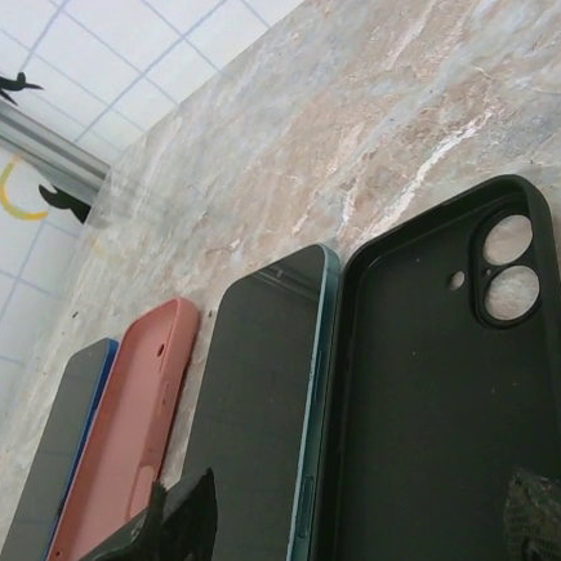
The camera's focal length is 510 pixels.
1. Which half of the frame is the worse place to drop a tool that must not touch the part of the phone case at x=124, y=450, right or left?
left
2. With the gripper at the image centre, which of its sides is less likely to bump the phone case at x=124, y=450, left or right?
right
